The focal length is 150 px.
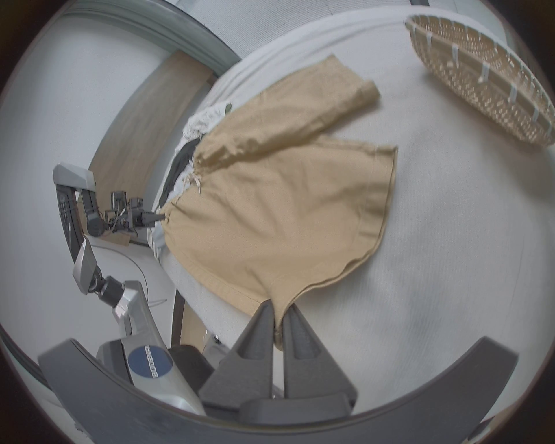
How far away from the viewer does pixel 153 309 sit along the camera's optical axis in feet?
2.869

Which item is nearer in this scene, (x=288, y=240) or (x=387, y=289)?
(x=387, y=289)

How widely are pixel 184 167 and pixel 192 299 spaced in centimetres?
42.9

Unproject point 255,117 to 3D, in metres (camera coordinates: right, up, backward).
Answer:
(-0.044, 0.223, -0.278)

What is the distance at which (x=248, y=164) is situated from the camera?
10.27 inches

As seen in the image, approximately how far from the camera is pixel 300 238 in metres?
0.159

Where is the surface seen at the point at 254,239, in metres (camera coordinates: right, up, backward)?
(-0.029, -0.022, -0.194)

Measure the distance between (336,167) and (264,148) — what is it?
0.130 m

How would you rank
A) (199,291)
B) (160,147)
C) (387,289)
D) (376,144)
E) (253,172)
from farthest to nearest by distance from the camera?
(160,147) > (199,291) > (253,172) > (376,144) > (387,289)

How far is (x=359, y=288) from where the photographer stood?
120 millimetres

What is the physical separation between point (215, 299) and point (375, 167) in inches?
11.81

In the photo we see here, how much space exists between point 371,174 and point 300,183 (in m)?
0.081

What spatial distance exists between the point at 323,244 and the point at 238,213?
0.136 metres

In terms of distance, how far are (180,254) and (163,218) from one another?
18.6 cm

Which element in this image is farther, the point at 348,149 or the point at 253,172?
the point at 253,172

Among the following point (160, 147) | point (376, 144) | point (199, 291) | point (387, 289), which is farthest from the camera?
point (160, 147)

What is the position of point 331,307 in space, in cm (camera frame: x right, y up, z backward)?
(5.4, -8.3, -13.0)

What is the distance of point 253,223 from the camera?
0.202 m

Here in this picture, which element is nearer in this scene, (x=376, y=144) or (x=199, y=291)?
(x=376, y=144)

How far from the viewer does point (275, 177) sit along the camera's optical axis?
0.205m

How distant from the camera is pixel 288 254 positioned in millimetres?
159

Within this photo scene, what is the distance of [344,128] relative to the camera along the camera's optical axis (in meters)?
0.166

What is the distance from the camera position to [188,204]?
1.031ft
